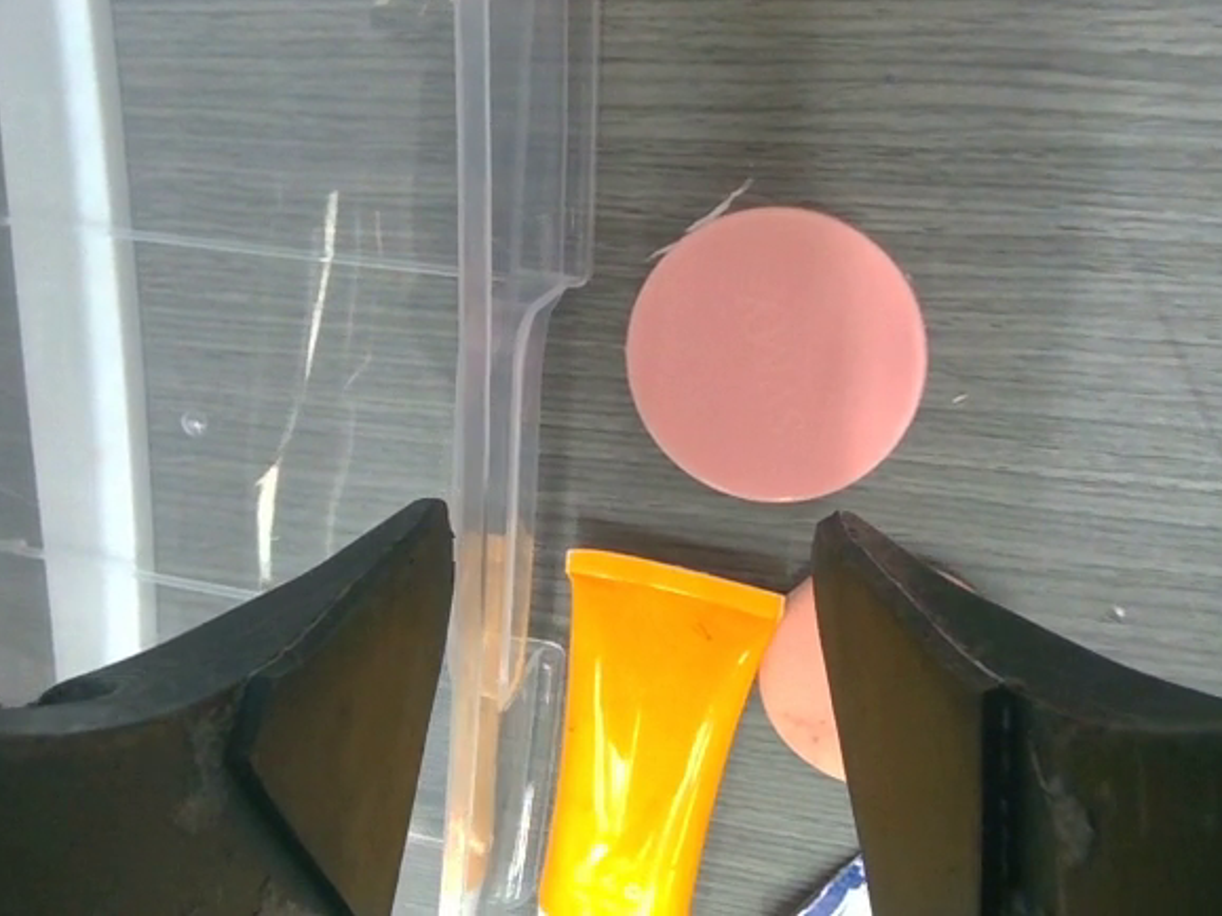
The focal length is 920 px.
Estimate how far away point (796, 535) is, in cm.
19.1
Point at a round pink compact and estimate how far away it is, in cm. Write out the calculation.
Location: (779, 326)
Opposite edges: (627, 354), (925, 354)
Span in the image = 925 − 627 = 298 px
Actual span ≈ 5.4 cm
Distance = focal length × actual span / span in the image = 920 × 5.4 / 298 = 16.7 cm
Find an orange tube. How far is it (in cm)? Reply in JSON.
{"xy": [674, 630], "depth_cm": 19.1}
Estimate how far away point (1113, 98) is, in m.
0.159
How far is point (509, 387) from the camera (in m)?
0.196
